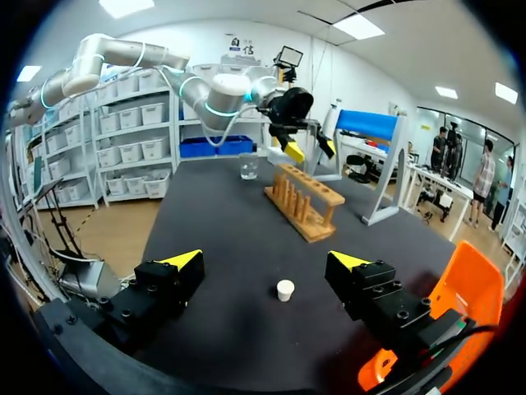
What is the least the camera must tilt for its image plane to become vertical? 26°.
